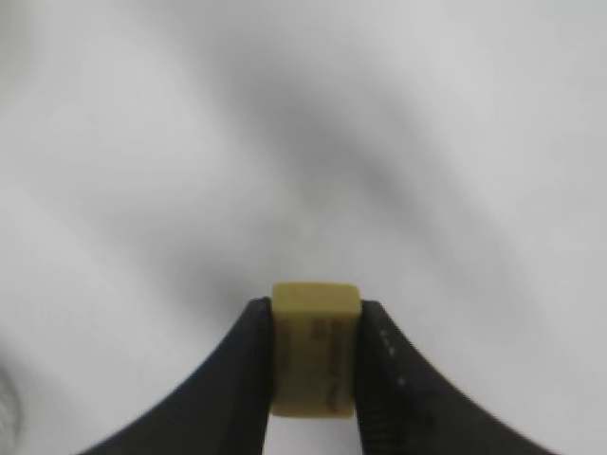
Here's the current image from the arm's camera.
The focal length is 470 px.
Tell me the distance from the camera to point 77,209. In centimetres, please. No need to be exact. Format: JSON
Answer:
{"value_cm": 17}
Point 531,179 or point 96,31: which one is farther away from the camera? Format: JSON
Answer:
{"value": "point 531,179"}
Camera-to-point 457,238 range, in centimetres? No need to be exact. Format: JSON
Answer:
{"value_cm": 19}
How far is point 446,365 from where the picture was taken, in centimetres? No need to be exact. Format: JSON
Answer:
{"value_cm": 21}
Estimate the real-world distance between point 77,209 and point 547,141. In centimetres, please. No need to be exact. Format: JSON
Answer:
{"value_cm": 18}
Point 319,208 is how far from the camera, in centimetres? No need to be exact. Format: JSON
Answer:
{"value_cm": 18}
what is distance between point 96,31 and point 457,238
In centimetres, please. No need to be exact. Format: JSON
Answer:
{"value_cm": 15}
What distance separates point 547,141 from the camera, in centimetres? No need to be exact. Format: JSON
Answer:
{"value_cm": 19}
